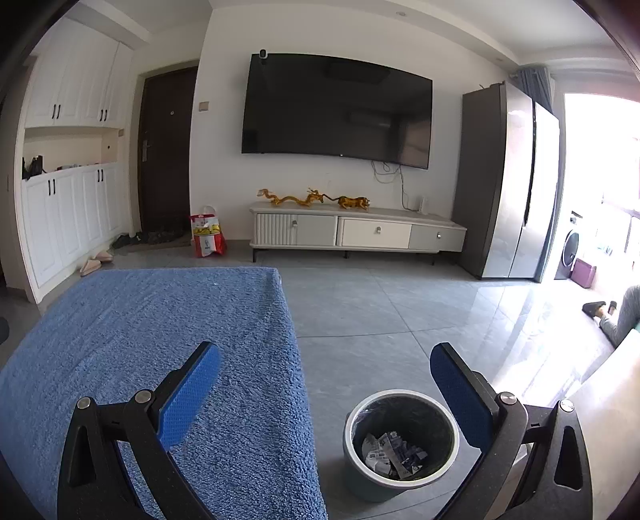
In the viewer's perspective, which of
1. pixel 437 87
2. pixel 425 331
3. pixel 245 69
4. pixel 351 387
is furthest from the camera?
pixel 437 87

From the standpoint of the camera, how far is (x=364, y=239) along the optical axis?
6.018 ft

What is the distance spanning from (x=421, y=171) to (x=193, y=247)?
2156mm

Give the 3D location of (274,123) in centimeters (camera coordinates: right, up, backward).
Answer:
(-38.1, 111.6, -159.0)

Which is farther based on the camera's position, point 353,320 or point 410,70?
point 410,70

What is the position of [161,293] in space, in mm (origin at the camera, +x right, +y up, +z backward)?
(-340, -43, -430)

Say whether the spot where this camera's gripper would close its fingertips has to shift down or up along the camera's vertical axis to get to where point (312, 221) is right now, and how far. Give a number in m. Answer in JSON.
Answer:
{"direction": "up", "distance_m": 0.395}

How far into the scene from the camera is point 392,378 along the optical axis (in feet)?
2.81

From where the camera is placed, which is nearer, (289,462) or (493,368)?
(289,462)

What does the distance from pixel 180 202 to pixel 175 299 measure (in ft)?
7.98

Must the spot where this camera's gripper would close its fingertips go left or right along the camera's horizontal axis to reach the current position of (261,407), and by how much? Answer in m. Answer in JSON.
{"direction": "left", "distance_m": 0.073}

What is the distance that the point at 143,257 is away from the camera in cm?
176.7

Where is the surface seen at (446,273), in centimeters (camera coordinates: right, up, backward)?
(100.6, -0.8, -188.5)

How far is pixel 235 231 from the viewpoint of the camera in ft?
6.37

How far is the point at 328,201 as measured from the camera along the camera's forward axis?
1.90 meters

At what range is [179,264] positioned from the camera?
66.10 inches

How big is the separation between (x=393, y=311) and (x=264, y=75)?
1.91 m

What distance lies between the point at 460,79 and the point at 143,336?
281.8 cm

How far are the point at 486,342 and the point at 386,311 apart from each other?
1.934 feet

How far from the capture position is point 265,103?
1507 millimetres

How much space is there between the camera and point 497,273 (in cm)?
175.7

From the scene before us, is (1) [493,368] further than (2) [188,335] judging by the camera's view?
Yes

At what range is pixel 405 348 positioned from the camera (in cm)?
102.3

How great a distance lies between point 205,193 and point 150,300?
167.9 cm

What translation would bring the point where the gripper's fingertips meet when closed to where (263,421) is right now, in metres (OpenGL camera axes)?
(-0.067, -0.122, -0.095)

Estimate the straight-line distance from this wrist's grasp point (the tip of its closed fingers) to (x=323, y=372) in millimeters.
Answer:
818

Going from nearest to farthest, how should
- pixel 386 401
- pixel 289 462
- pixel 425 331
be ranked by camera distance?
pixel 289 462, pixel 386 401, pixel 425 331
